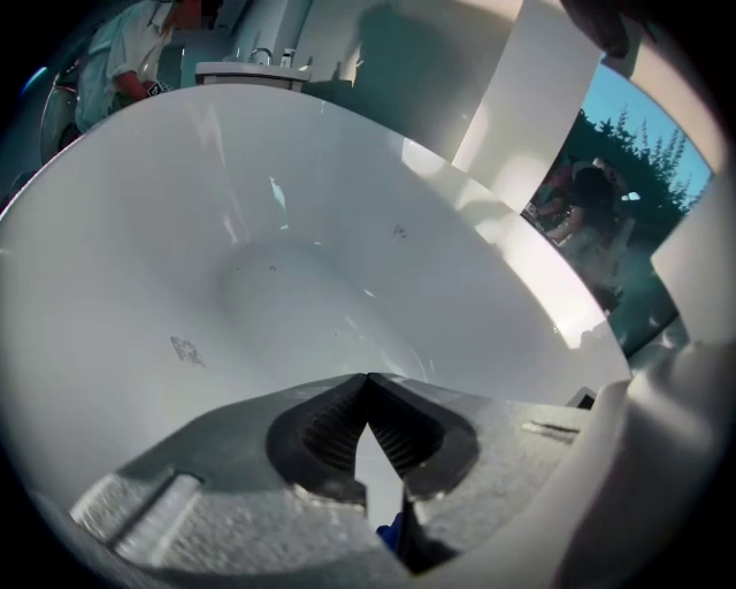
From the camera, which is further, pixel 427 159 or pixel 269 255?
pixel 269 255

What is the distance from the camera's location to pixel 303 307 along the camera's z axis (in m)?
0.479

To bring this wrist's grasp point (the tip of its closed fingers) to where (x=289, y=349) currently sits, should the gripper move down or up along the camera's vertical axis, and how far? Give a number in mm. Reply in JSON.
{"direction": "down", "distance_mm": 90}

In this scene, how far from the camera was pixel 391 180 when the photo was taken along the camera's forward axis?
426 mm

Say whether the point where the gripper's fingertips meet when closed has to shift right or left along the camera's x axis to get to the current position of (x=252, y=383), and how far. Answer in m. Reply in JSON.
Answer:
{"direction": "left", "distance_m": 0.265}

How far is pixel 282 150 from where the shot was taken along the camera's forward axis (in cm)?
47.0

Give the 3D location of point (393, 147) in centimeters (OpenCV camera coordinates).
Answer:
(7.4, -39.1, 38.9)

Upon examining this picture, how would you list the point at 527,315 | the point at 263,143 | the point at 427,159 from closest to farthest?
the point at 527,315 → the point at 427,159 → the point at 263,143

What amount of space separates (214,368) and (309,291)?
0.330m

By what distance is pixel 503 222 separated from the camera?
291 millimetres

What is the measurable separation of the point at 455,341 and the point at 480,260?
0.212 metres

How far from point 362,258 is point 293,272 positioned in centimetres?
23.0

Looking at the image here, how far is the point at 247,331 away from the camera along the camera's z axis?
0.395 m

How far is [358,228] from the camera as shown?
1.738 ft

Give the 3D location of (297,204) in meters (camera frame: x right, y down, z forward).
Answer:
(-0.249, -0.316, 0.563)

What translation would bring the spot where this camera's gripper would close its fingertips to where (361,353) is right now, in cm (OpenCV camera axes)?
(-2.1, 11.0, 33.2)

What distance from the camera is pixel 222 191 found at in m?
0.422

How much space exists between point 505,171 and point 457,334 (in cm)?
40.4

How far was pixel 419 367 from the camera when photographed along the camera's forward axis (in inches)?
17.78

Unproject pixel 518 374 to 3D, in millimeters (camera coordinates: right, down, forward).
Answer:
(360, 197, 313)

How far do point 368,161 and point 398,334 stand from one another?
520mm

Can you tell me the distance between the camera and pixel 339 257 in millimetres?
595

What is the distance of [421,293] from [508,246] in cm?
24.1

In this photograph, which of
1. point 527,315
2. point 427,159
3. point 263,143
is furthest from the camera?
point 263,143

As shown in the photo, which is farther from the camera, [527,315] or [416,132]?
[416,132]

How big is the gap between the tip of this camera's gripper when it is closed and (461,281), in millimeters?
362
